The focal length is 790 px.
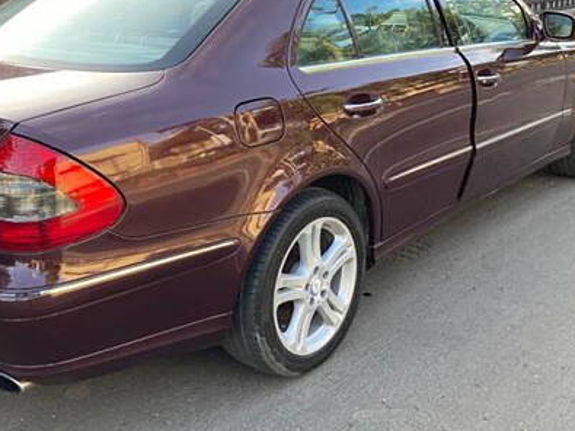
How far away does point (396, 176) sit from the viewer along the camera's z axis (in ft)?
10.6

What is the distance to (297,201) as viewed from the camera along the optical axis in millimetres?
2768

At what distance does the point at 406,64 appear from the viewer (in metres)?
3.25

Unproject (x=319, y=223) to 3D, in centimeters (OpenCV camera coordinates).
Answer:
(11, 3, 286)

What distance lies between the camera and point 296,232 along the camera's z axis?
8.97 feet

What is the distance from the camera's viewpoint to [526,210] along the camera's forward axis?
4.66 metres

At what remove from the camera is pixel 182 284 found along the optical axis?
2.40 meters

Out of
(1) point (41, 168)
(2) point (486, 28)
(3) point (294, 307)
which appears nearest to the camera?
(1) point (41, 168)

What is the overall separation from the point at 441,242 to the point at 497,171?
0.47m

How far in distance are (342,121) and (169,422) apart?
4.01 ft

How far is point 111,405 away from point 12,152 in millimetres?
1096

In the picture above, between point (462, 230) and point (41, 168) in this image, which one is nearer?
point (41, 168)

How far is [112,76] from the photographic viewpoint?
241 centimetres

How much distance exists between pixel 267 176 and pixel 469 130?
1437 millimetres

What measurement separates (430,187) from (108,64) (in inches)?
62.6

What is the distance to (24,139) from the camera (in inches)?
80.9

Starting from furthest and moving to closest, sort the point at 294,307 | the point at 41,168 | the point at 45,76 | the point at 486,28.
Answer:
the point at 486,28
the point at 294,307
the point at 45,76
the point at 41,168

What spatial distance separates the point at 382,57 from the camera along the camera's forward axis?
10.4ft

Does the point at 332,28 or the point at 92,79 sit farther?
the point at 332,28

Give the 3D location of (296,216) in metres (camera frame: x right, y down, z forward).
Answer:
(0.03, 0.00, 2.72)

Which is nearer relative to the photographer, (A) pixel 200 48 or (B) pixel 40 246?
(B) pixel 40 246

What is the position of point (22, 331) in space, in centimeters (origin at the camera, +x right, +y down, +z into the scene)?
(-72, 31, 211)

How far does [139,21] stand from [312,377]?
1451mm
